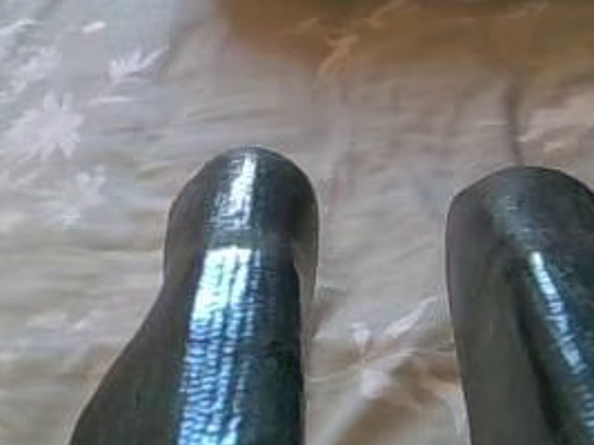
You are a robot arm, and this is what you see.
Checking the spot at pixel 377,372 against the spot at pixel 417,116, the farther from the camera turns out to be the spot at pixel 417,116.
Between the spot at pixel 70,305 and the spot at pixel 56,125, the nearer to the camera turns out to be the spot at pixel 70,305.
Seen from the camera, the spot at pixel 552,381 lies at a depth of 0.068 metres.
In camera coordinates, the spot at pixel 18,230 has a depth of 0.642 metres.
